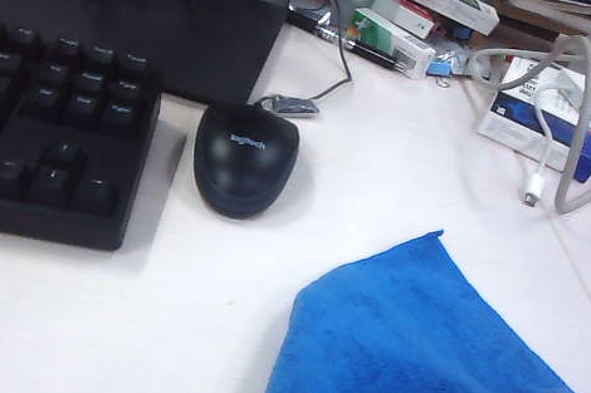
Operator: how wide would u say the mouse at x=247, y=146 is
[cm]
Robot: roughly 5.9 cm
